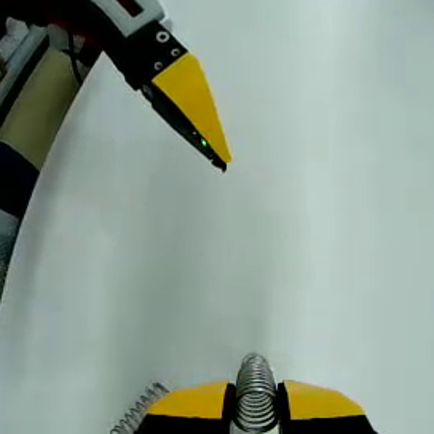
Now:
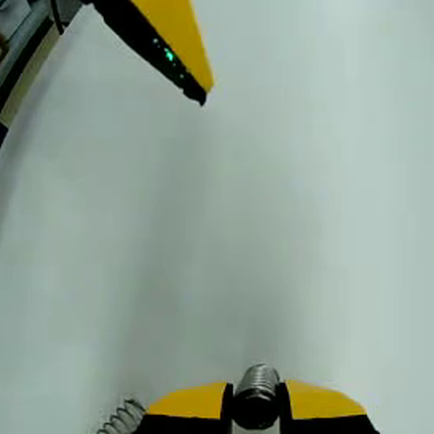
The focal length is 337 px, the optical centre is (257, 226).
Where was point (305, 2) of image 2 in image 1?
[293, 56]
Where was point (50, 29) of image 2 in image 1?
[47, 51]
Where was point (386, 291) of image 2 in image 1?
[355, 302]
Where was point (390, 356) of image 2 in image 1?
[359, 352]
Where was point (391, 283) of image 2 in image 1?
[359, 296]
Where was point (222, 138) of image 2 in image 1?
[226, 183]
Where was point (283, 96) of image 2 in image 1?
[274, 147]
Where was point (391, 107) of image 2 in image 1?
[363, 153]
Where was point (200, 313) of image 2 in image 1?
[212, 321]
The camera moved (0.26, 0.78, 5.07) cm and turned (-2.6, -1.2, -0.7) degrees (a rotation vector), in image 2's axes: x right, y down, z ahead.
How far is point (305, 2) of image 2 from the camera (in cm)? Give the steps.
Match in image 1: (293, 56)
Lens distortion: too large to triangulate
Depth by eye ≈ 21.7 cm
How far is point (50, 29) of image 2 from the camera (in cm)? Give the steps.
Match in image 1: (47, 51)
Lens distortion: too large to triangulate
Depth by eye ≈ 123.9 cm
